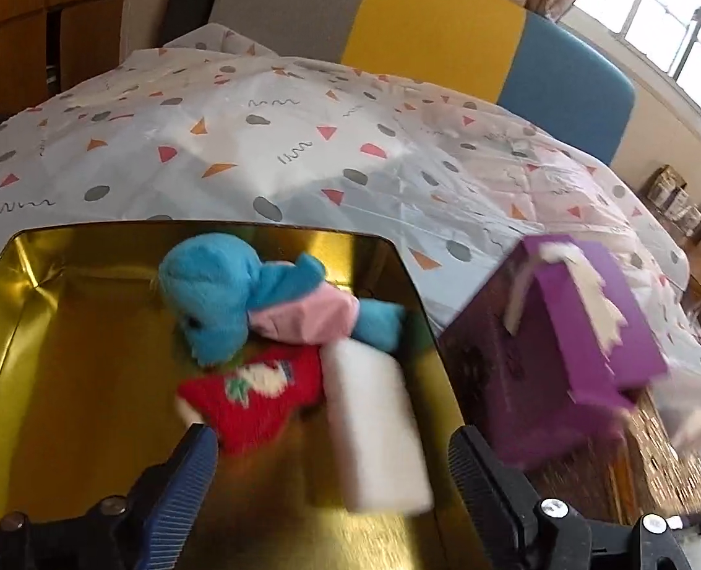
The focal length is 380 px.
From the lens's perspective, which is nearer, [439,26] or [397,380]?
[397,380]

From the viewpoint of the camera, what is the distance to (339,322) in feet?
0.679

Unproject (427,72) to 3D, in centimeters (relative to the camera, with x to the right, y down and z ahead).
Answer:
(18.9, -51.6, 80.2)

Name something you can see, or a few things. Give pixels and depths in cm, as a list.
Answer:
- purple box (557, 339): 14.9 cm
- white sponge block (375, 432): 18.5 cm

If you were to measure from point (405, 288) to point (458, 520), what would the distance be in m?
0.146

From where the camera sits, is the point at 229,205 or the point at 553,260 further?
the point at 229,205

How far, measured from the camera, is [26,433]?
0.148 m

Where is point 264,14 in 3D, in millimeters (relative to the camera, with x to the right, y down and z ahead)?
(-201, -689, 762)

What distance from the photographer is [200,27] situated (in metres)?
0.779

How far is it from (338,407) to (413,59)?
34.29 inches

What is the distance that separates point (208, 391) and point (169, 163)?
0.295 meters

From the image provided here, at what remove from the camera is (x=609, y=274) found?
17.1 cm

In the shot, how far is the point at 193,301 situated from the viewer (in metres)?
0.183

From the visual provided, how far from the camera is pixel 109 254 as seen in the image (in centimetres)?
23.2

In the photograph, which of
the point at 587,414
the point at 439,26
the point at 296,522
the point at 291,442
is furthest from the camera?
the point at 439,26

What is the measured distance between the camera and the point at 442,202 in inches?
18.05

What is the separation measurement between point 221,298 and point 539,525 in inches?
6.68

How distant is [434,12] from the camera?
28.59 inches
